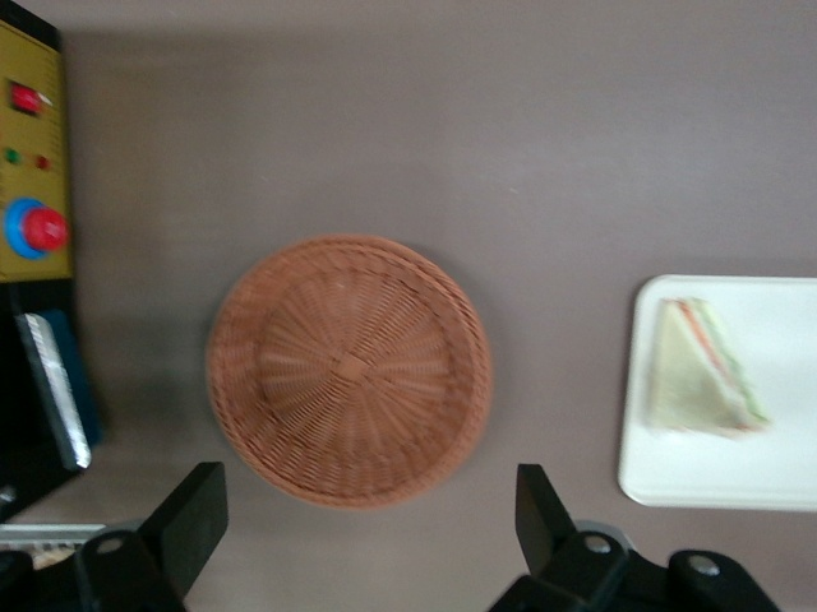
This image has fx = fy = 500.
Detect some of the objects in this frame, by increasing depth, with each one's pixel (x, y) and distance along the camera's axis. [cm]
yellow control box: [35, 209]; 46.7 cm
white rectangular plate: [771, 323]; 53.7 cm
brown wicker basket: [350, 371]; 54.7 cm
sandwich: [698, 384]; 55.0 cm

